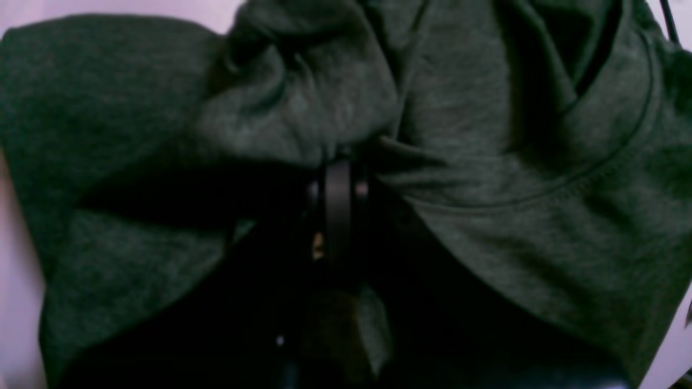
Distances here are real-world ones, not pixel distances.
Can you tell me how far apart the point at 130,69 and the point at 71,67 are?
0.02 meters

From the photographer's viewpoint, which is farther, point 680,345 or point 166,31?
point 680,345

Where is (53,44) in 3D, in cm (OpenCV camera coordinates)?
(-9.8, -5.0, 9.7)

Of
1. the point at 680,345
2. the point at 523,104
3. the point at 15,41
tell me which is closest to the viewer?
the point at 15,41

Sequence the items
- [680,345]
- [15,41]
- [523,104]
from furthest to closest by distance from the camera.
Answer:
[680,345] > [523,104] > [15,41]

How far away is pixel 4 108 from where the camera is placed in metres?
0.09

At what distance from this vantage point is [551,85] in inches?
5.51

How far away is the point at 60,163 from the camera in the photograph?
0.10m

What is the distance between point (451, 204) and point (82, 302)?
143mm

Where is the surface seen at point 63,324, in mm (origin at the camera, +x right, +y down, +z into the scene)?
(-95, 43, 98)

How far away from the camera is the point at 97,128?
101 mm

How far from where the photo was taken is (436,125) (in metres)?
0.13

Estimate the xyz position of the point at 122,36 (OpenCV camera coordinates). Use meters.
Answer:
(-0.078, -0.055, 0.102)

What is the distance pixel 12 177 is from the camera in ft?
0.32

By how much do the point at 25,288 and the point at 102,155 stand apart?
55 millimetres

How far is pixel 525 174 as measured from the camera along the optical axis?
14.0 cm

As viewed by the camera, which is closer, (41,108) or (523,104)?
(41,108)

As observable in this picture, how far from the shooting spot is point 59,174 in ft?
0.33

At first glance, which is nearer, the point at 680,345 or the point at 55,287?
the point at 55,287

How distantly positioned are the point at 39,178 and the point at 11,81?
32mm

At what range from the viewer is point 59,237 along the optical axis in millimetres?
101

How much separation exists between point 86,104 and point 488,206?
160 millimetres
